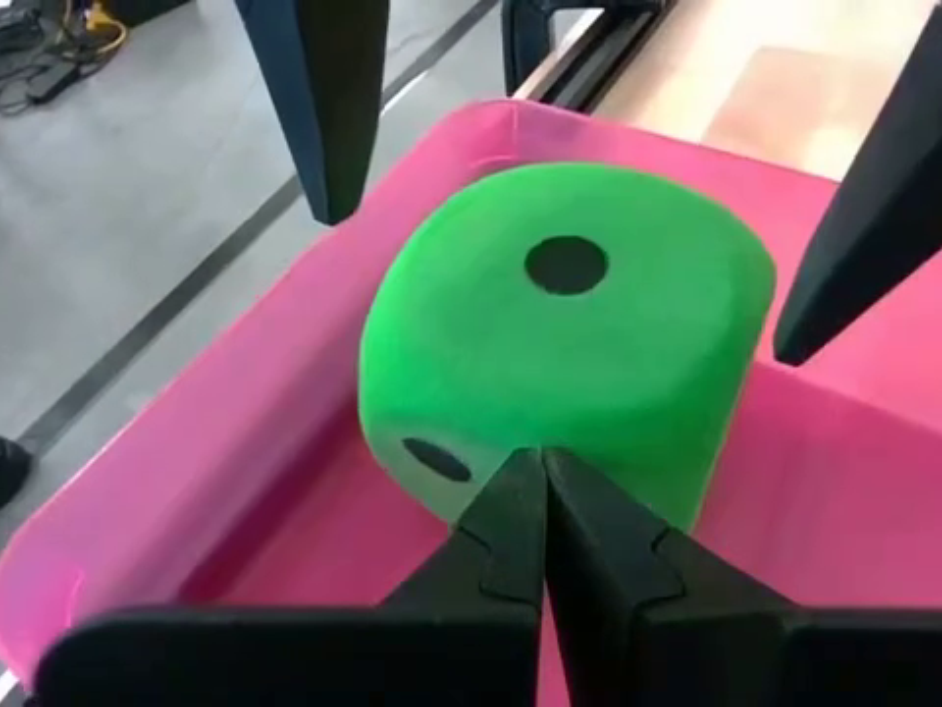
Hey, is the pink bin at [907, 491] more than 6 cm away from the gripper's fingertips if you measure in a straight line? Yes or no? yes
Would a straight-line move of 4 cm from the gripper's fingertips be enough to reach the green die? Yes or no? yes
